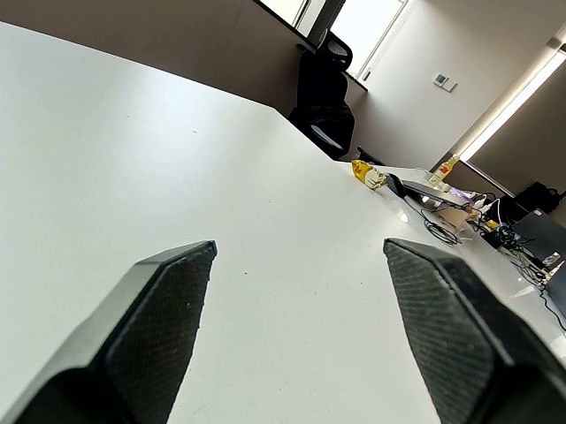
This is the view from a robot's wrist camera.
> Using depth, how far is pixel (309, 145) from the table @ (264, 177)? Round it.
Roughly 32 centimeters in a straight line.
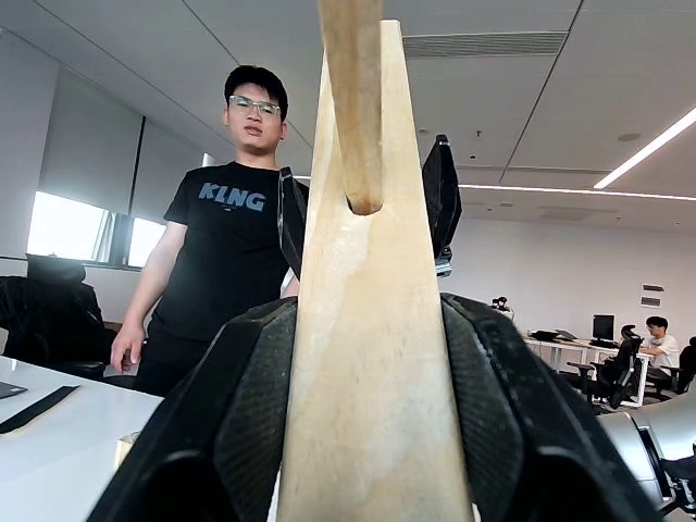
> Using depth, how far is pixel (245, 328) from the crossbar stub @ (355, 109)? Round it.
Roughly 5 centimeters in a straight line.
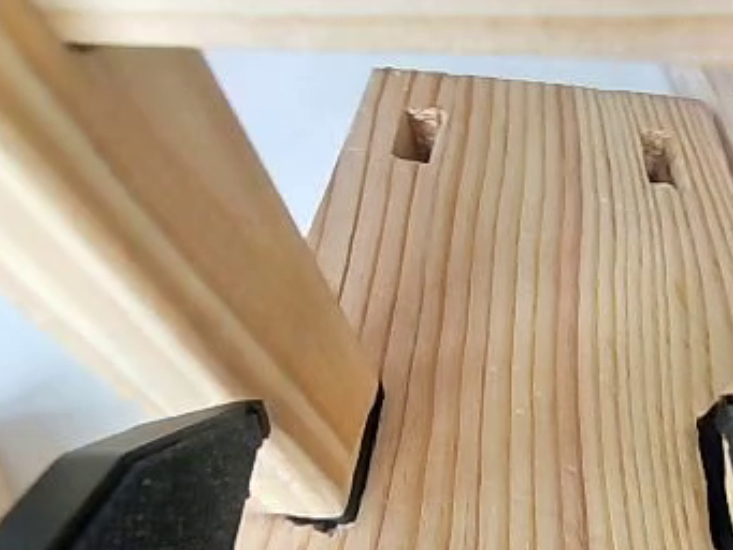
> Using depth, how far is pixel (665, 301) from pixel (181, 196)? Round it.
Roughly 13 centimeters in a straight line.
